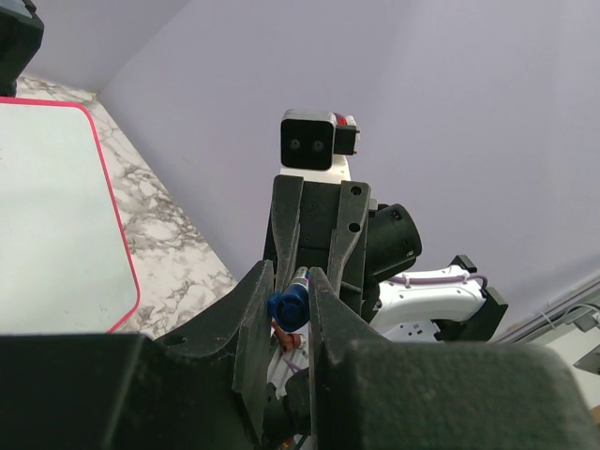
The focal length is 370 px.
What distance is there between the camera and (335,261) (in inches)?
9.06

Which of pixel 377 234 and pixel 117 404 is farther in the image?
pixel 377 234

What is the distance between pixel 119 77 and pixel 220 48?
10.43 inches

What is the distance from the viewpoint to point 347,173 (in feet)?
0.980

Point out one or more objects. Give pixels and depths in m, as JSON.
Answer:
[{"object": "blue cap", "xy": [288, 306], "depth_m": 0.122}]

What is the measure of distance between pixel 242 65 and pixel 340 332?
858 mm

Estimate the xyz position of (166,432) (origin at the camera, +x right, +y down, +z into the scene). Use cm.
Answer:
(-1.7, 2.6, 4.7)

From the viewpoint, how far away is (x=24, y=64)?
0.427 m

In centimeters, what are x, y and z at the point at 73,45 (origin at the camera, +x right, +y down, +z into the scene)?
(-45.0, -36.1, 71.3)

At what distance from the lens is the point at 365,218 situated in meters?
0.251

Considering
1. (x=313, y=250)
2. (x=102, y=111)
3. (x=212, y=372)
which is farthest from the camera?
(x=102, y=111)

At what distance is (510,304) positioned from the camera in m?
0.826

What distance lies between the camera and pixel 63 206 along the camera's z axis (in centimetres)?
40.4

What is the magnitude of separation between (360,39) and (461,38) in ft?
0.678

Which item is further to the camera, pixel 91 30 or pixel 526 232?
pixel 526 232

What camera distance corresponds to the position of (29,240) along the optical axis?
1.170ft

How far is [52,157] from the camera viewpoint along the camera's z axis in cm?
39.5

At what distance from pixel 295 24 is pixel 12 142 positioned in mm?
634
